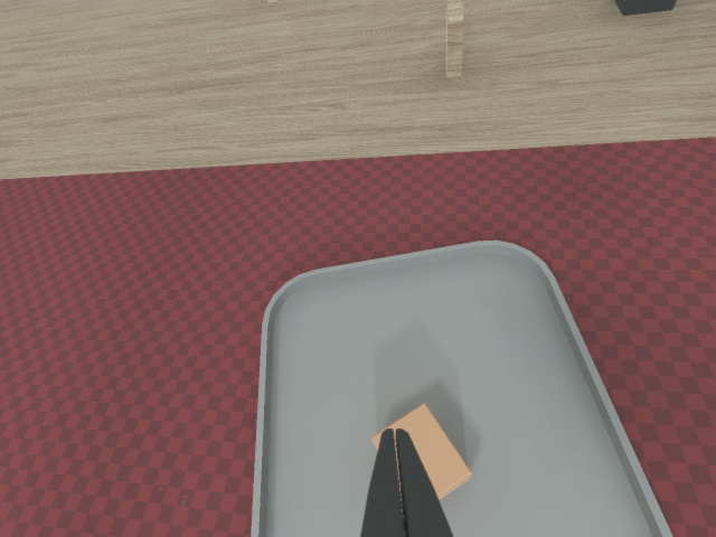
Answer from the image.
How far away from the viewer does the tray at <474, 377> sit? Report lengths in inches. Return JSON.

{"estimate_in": 10.5}

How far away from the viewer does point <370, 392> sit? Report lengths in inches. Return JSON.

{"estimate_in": 10.8}

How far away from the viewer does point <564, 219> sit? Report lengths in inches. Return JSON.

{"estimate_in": 13.0}

